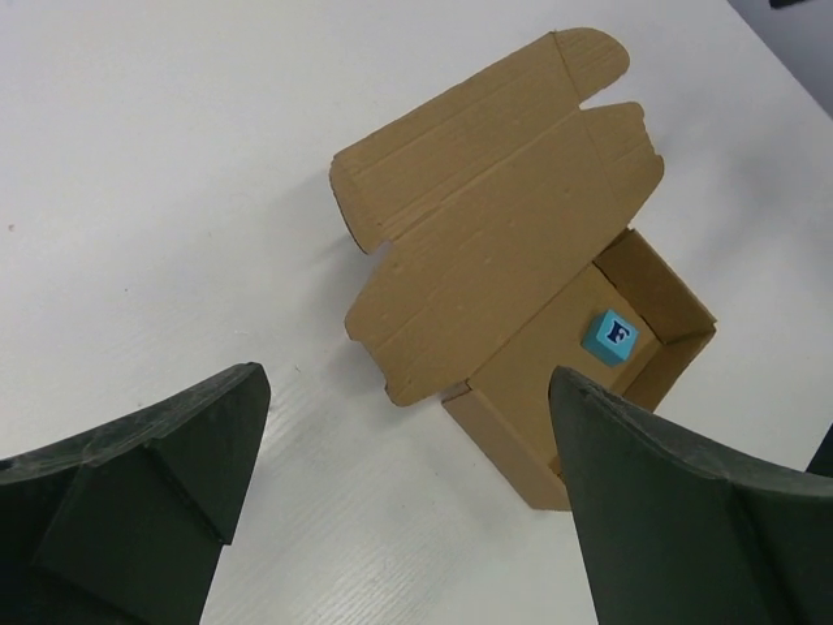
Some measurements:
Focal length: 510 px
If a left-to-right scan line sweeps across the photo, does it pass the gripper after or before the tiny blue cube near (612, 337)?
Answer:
Before.
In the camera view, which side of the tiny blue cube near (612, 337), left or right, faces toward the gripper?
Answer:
Left.
